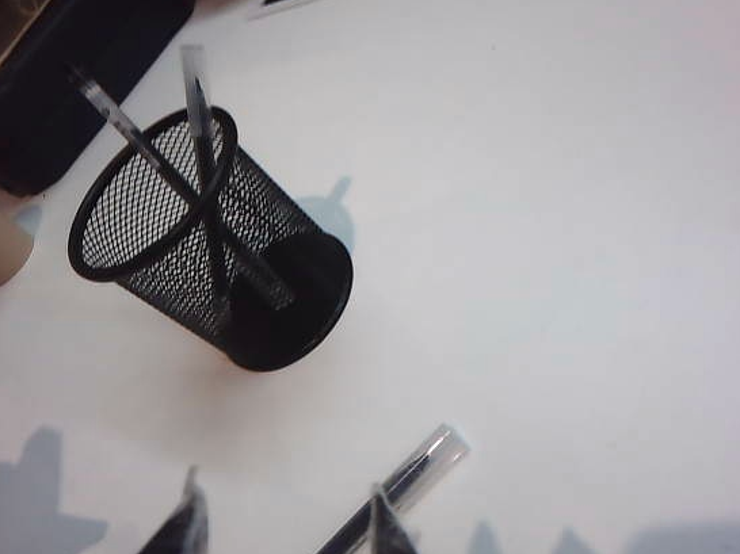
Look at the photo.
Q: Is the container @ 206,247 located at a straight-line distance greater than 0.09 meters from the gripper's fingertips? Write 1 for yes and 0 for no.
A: 1
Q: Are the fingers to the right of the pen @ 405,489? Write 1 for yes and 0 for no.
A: 0
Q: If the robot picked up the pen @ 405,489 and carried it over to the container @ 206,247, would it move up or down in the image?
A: Up.
